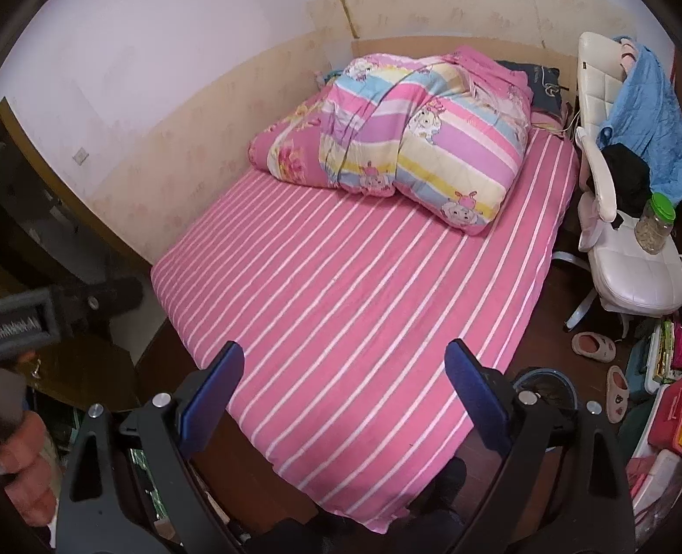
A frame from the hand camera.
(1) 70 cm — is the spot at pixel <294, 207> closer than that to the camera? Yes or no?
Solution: no
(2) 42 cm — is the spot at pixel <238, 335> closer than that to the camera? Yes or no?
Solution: no
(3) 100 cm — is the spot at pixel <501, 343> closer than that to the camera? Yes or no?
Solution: yes
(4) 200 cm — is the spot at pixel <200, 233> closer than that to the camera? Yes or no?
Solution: yes
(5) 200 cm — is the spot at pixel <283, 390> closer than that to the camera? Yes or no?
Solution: yes
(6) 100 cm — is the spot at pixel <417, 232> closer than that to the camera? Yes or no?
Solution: yes
